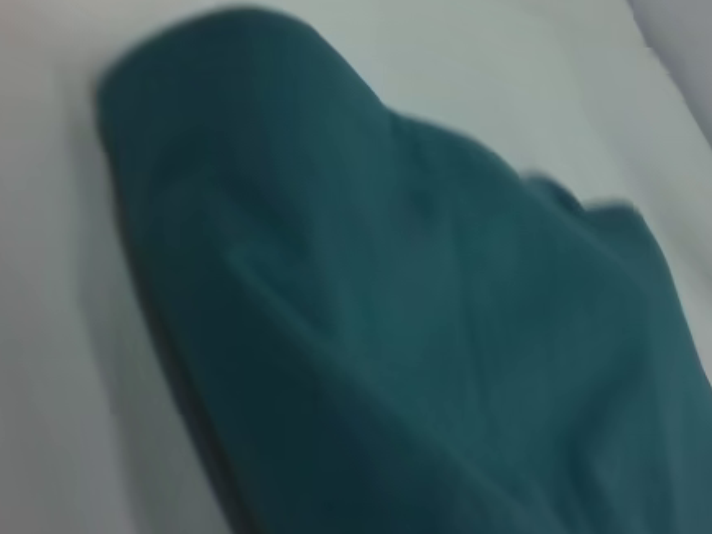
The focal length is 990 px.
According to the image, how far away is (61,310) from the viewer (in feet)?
0.73

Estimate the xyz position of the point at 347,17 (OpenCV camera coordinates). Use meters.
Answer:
(-0.004, -0.103, 0.415)

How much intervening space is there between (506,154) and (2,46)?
0.27 meters

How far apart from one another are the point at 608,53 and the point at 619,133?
0.329 feet

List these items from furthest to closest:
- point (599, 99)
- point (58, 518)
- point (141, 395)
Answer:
point (599, 99)
point (141, 395)
point (58, 518)

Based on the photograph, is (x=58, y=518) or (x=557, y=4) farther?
(x=557, y=4)

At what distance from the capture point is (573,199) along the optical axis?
47.8cm

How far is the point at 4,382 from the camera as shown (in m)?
0.20

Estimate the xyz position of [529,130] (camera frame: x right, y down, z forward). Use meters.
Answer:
(0.087, -0.069, 0.512)

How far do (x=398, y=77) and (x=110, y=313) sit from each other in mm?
224

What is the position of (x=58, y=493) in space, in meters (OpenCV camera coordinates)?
(-0.060, 0.046, 0.198)

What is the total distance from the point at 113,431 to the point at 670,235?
0.45 metres

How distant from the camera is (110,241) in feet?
0.81

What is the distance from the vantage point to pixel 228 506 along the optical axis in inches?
9.08

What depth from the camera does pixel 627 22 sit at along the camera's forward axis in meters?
0.79

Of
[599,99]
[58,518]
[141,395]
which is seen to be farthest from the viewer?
[599,99]

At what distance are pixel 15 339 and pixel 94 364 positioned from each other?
20 mm

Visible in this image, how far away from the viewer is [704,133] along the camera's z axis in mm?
799

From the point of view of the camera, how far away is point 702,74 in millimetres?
799

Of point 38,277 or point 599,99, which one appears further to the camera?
point 599,99

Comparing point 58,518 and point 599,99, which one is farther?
point 599,99

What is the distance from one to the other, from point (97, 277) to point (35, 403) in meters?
0.04

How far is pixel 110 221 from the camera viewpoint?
0.819 feet
